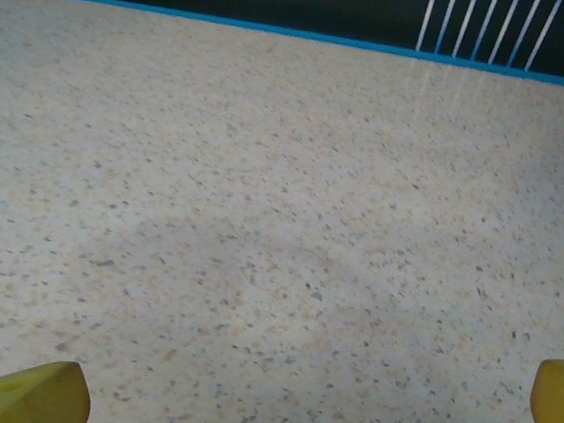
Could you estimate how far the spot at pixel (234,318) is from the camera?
200 millimeters

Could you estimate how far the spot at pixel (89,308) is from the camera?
197 millimeters

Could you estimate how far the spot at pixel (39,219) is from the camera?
231 millimeters

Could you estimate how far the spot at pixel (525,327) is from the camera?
208 millimeters

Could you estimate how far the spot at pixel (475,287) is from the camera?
223 millimeters

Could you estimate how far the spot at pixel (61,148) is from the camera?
272 millimeters

